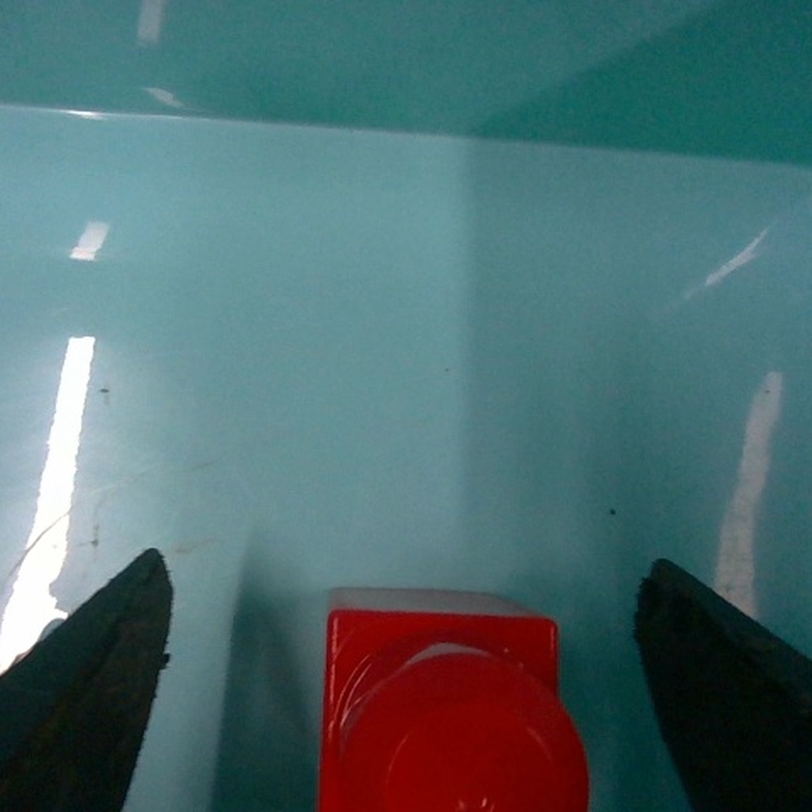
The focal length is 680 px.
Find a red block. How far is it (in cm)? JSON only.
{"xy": [445, 718], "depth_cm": 7.2}
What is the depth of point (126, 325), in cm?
13.2
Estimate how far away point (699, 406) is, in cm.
13.1
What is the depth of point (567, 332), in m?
0.13
